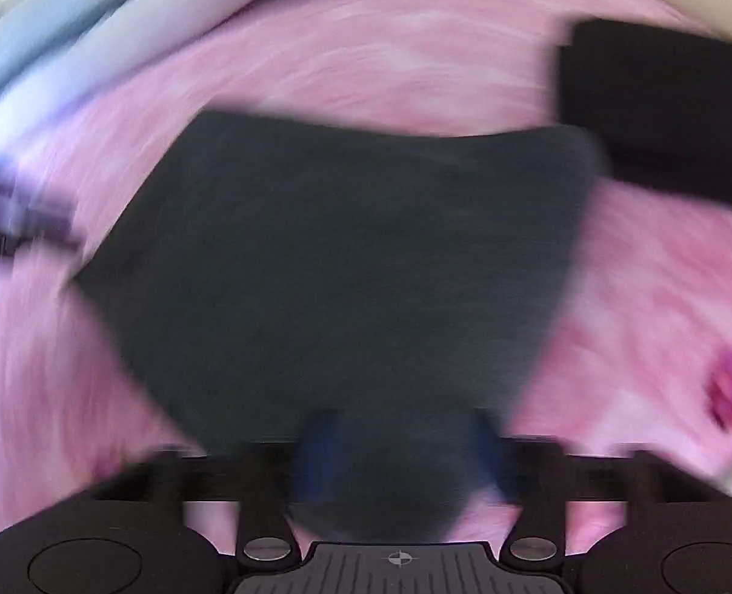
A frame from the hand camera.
Operator: distance from camera to the point at (192, 428) in m?
Robot: 0.214 m
Operator: How far from the camera would you say the folded black garment @ (703, 132) is in m?
Robot: 0.260 m
Operator: Depth to the point at (100, 491), please. Answer in m.
Robot: 0.070 m
Operator: Is it the point at (583, 195) or the point at (497, 396) that's closer to the camera?
Robot: the point at (497, 396)
Operator: Depth to the point at (269, 41), please. Answer in m.
Robot: 0.514 m
Operator: Give the depth of the point at (227, 426) relative to the camera. Answer in m.
Robot: 0.207 m
Operator: What's the z-distance of the point at (459, 310) from the camera in m?
Robot: 0.205 m
